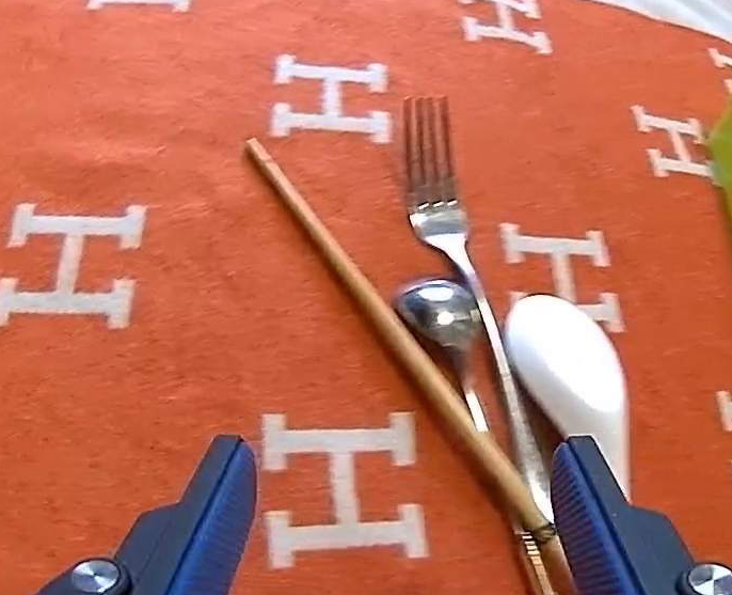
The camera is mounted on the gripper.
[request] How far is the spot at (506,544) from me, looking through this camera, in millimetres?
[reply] 188 mm.
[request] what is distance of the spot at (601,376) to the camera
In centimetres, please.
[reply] 20.3 cm.
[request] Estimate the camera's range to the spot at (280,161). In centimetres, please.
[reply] 23.3 cm.
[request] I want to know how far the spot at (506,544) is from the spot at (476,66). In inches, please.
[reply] 8.0 in.
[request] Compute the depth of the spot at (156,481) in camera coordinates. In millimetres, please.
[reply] 174 mm.
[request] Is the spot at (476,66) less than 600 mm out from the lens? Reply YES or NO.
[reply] YES.
